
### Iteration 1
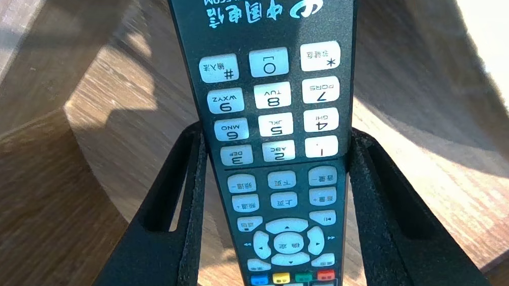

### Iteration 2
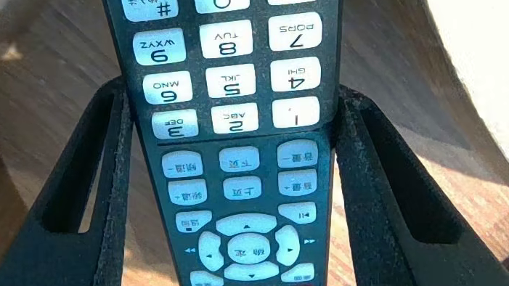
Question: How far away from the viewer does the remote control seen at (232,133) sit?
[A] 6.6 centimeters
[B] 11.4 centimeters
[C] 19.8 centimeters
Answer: B

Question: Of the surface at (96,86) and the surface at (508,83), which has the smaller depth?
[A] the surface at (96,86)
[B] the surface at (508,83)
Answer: B

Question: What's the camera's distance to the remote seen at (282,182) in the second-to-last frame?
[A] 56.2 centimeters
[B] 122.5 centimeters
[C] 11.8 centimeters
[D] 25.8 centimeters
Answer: C

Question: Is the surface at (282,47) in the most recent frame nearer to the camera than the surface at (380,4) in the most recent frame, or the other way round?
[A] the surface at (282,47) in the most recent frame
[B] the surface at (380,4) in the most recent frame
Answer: A

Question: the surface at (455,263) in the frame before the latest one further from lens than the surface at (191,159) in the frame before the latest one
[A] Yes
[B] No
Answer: B

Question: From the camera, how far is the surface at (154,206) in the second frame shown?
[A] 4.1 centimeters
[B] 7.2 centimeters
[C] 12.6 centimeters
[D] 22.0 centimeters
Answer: D

